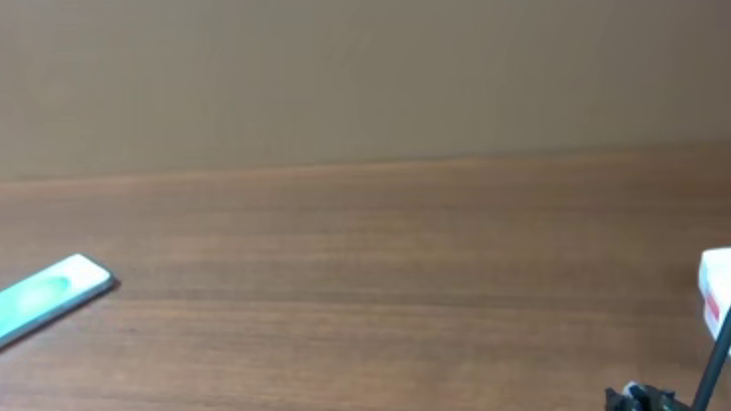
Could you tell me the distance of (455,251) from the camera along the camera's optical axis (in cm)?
48.3

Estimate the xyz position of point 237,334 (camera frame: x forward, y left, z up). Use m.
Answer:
(0.424, 0.085, -0.085)

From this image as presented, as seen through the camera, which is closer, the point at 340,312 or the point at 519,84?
the point at 340,312

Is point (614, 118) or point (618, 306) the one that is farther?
point (614, 118)

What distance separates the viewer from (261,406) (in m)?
0.36

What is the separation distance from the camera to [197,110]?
0.65 meters

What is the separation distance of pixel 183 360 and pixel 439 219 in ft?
0.76

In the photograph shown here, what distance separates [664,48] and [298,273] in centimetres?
36.1

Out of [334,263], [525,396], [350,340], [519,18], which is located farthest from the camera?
[519,18]

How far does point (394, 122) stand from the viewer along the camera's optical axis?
2.050 ft

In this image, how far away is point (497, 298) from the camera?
42.9 centimetres

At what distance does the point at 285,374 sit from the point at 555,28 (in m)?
0.37

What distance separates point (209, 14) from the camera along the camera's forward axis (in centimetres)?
59.8

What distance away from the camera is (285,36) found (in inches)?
23.56

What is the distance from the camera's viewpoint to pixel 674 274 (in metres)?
0.43

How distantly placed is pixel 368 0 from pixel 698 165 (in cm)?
31.0

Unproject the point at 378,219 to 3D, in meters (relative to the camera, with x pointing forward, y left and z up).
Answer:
(0.540, -0.009, -0.011)

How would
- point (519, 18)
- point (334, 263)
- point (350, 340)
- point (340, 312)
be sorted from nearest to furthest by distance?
point (350, 340), point (340, 312), point (334, 263), point (519, 18)

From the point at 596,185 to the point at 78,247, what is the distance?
45.0 centimetres

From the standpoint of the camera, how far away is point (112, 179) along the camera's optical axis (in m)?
0.69

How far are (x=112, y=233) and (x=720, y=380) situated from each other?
0.47 meters

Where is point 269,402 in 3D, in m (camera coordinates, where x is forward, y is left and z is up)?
(0.367, 0.055, -0.112)
